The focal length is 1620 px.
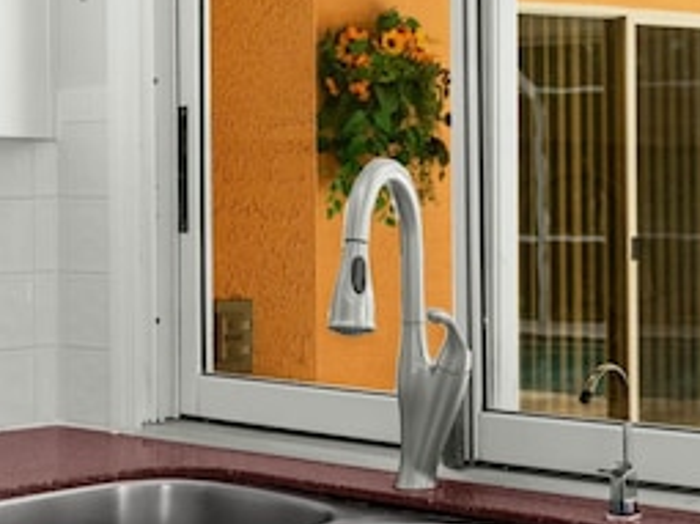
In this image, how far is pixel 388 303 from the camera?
8.79ft

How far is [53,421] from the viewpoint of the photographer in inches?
102

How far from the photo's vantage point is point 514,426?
197cm

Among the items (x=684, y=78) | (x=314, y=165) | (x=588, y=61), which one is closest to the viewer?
(x=314, y=165)

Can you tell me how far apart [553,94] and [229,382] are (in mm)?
706

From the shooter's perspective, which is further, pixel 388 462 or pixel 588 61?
pixel 588 61

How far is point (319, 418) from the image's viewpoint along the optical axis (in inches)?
88.8

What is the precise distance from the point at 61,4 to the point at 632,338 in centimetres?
142

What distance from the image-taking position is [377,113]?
2.45 meters

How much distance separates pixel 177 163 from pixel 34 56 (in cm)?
27

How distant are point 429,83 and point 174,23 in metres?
0.39

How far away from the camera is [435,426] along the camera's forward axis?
1.90 m

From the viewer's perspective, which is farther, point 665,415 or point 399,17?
point 399,17

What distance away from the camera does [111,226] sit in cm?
249

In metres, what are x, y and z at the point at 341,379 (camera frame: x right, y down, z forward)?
(-0.01, 0.17, 2.42)

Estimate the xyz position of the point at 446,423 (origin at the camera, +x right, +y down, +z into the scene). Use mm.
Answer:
(113, 189, 1904)

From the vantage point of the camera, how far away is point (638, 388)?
7.21 feet

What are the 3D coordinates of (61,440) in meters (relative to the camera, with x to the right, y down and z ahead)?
(-0.41, 0.26, 2.44)

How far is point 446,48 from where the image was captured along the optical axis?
7.24ft

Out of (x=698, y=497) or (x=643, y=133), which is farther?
(x=643, y=133)

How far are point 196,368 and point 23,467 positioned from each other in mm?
342

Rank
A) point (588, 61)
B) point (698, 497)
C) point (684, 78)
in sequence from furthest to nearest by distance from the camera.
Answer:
1. point (684, 78)
2. point (588, 61)
3. point (698, 497)

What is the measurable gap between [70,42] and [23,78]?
3.9 inches
